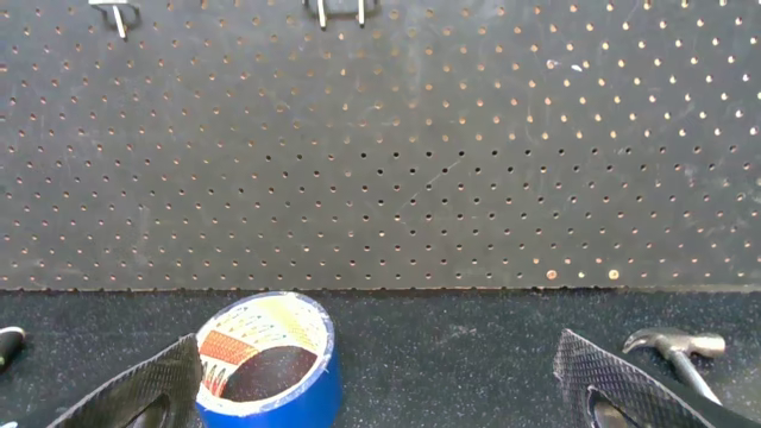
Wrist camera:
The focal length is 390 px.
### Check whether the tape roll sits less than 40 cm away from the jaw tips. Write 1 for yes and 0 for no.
1

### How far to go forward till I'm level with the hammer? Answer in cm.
Around 12.0 cm

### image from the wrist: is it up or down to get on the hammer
Down

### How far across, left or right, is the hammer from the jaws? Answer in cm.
Right: 19.8 cm

